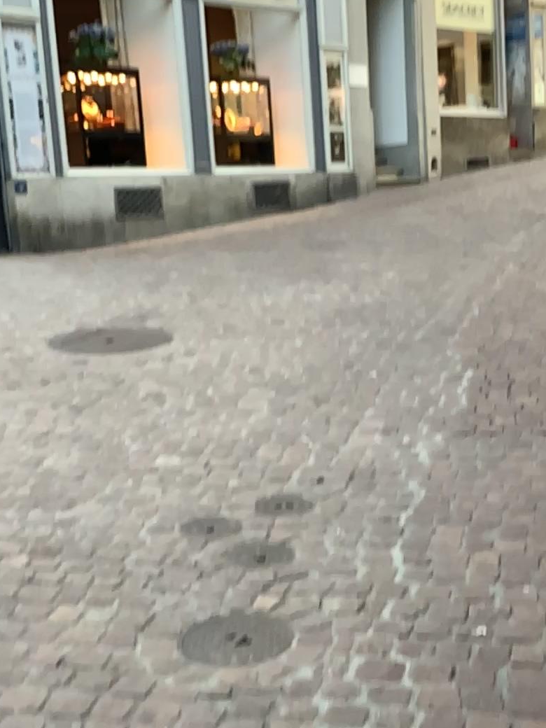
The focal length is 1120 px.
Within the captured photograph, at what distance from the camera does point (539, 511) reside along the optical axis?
3.49 meters

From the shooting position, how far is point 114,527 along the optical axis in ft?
11.8

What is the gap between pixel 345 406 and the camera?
4854mm

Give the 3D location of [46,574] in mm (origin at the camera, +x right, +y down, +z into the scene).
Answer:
(-655, 608, 3238)

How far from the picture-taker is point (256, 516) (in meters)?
3.63

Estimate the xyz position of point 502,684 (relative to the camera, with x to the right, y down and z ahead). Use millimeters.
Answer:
(510, 712, 2492)

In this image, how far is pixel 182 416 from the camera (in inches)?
189

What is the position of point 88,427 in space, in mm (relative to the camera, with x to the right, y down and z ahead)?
(-768, 265, 4663)

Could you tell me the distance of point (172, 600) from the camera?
9.97ft

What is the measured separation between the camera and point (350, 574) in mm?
3148

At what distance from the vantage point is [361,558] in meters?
3.25

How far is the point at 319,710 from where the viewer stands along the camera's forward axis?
244 centimetres
